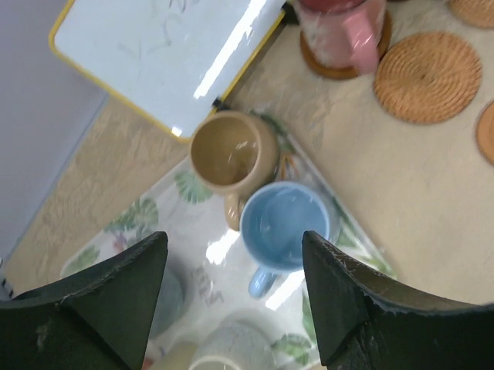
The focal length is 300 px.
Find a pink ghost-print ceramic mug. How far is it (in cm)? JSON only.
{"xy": [342, 28], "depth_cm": 27.8}
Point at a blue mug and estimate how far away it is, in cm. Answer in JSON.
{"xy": [283, 210], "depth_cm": 36.9}
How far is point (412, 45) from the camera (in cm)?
34.6
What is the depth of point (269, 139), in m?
0.324
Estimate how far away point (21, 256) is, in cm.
55.4
